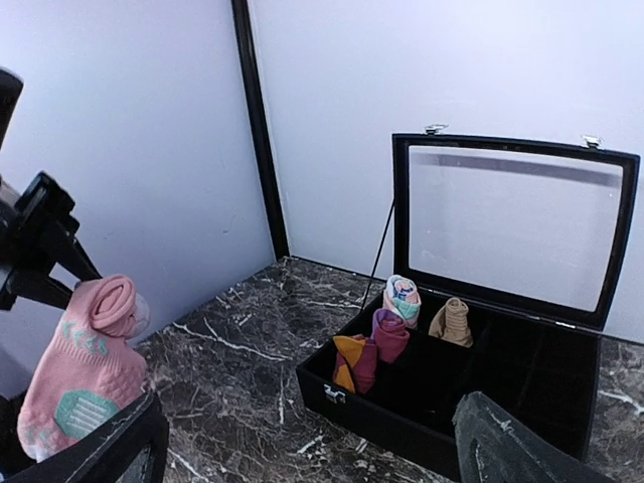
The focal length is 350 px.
- Sideways move to line up with the sock at pixel [400, 297], please. Measure in cm.
- Right 13 centimetres
- What distance separates the black case at pixel [533, 356] from the camera (cm)?
- 38 centimetres
- How far from the tips of my gripper is the pink fabric at pixel [389, 334] (cm)?
- 36 centimetres
- If the gripper were to line up with the black case at pixel [533, 356], would it shift left or right?
- Right
